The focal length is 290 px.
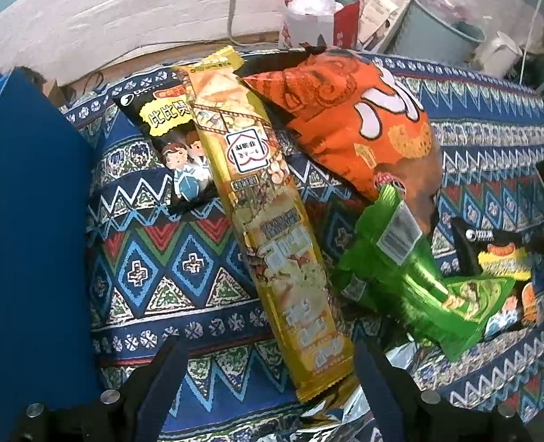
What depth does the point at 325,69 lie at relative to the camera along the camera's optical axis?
0.145m

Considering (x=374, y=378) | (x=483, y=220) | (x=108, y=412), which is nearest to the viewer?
(x=108, y=412)

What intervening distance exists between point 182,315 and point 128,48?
32.98 inches

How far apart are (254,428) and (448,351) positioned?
0.470ft

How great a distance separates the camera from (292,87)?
5.67 inches

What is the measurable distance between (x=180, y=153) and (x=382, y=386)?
6.15 inches

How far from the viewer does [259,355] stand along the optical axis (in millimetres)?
163

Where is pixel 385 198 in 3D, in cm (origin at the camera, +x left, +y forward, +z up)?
(-6.8, 16.3, 1.5)

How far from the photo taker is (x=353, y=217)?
207 mm

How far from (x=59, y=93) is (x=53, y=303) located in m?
0.855

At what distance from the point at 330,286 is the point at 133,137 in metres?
0.174

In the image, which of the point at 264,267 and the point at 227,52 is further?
the point at 227,52

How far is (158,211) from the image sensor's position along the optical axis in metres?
0.178

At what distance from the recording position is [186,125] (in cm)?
16.7

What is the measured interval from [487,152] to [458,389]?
247 millimetres

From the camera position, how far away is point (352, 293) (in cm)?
17.1

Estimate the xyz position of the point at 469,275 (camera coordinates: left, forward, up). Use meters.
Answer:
(-0.166, 0.194, -0.039)

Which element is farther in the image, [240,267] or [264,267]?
[240,267]

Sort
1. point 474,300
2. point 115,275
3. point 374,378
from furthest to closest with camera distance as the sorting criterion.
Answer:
point 115,275 → point 474,300 → point 374,378

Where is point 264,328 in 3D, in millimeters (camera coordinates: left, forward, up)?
(4, 170, -67)

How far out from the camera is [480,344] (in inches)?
7.00

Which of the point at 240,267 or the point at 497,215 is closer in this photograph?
the point at 240,267

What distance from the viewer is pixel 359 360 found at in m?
0.097
